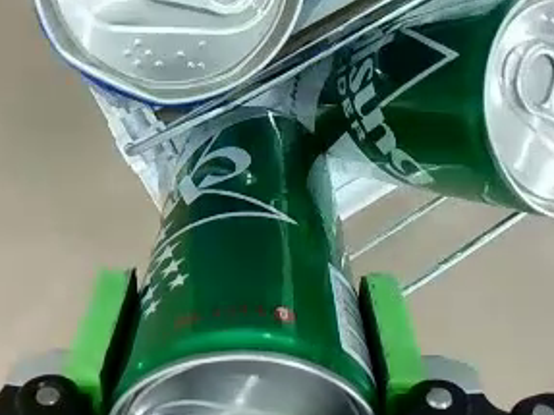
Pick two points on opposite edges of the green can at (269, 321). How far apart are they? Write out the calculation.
Physical span ≈ 4.0 cm
Endpoints: (138, 321), (361, 321)
Apparent span = 361 - 138 = 223 px
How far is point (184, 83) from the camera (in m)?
0.13
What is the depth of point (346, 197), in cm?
27.6
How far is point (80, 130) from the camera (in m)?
0.26
